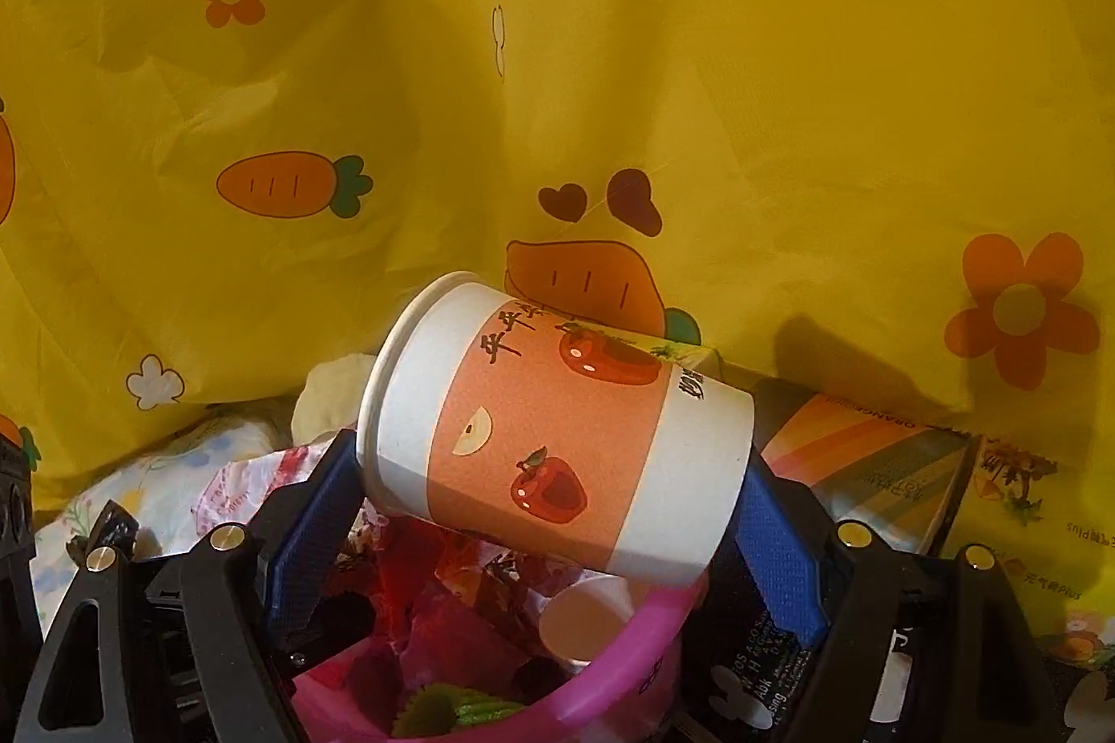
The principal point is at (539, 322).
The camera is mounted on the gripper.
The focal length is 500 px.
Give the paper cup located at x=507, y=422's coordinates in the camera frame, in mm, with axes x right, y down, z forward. (-6, 23, 98)
